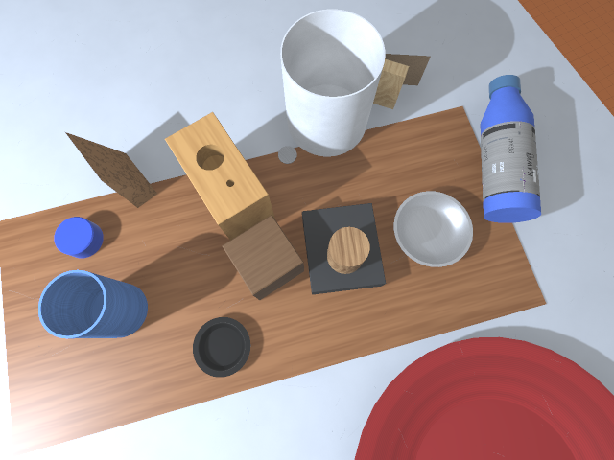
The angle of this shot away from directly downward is 15 degrees.
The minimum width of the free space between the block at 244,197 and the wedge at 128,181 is 4 centimetres.
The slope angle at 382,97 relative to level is 90 degrees.
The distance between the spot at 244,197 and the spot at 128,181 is 13 centimetres.
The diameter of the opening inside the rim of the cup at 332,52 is 9 centimetres.
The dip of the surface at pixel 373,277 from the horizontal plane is 0 degrees.
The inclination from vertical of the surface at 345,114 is 0 degrees.
